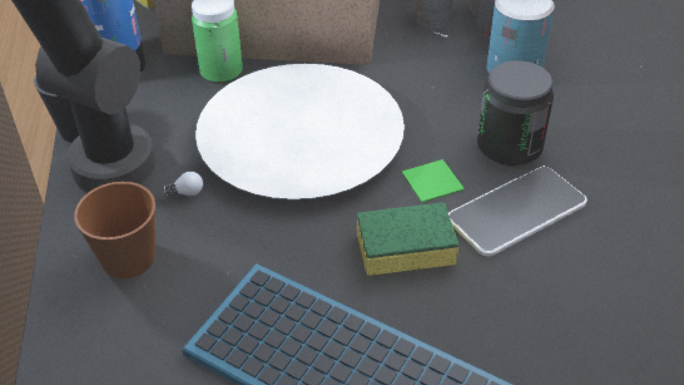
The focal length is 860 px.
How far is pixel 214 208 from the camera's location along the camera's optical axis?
1.002m

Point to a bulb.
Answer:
(186, 184)

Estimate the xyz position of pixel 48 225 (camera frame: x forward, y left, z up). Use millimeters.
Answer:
(986, 344, -38)

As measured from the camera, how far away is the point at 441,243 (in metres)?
0.914

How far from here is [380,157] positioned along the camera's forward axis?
103.7cm

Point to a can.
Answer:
(520, 26)

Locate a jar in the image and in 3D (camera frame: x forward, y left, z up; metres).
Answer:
[217, 36], at (1.117, 0.164, 0.205)

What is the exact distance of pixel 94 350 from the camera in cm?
86.0

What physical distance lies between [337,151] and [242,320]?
28.7 centimetres

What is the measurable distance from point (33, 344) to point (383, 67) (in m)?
0.599

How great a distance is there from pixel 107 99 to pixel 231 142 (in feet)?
0.634

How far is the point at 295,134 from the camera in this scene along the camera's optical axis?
108.9cm

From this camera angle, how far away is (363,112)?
43.77 inches

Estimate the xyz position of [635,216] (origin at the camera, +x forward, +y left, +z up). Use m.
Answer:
(0.988, -0.331, -0.026)

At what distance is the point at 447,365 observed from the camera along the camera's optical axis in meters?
0.827

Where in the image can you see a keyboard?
(356, 379)

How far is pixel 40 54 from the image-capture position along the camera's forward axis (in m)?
0.925
